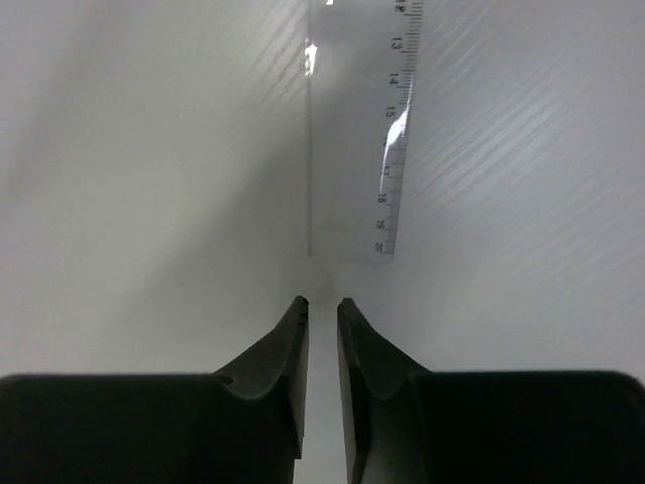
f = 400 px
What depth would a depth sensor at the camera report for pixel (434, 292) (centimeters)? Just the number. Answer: 15.9
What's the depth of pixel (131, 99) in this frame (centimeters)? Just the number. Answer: 13.0
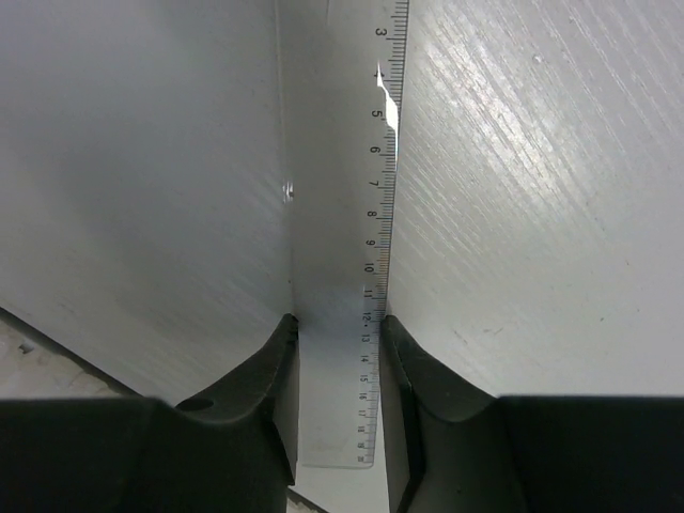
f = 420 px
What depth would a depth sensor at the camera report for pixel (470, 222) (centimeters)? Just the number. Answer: 12.9
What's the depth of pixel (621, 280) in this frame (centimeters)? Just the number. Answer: 13.7
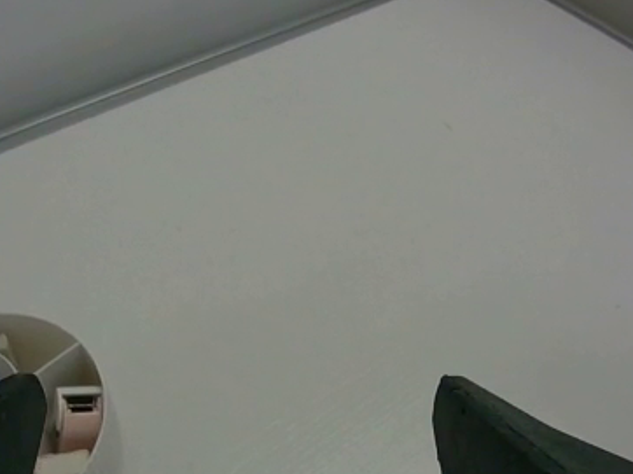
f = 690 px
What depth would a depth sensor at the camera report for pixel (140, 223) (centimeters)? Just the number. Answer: 59.3
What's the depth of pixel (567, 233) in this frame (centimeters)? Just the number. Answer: 61.8
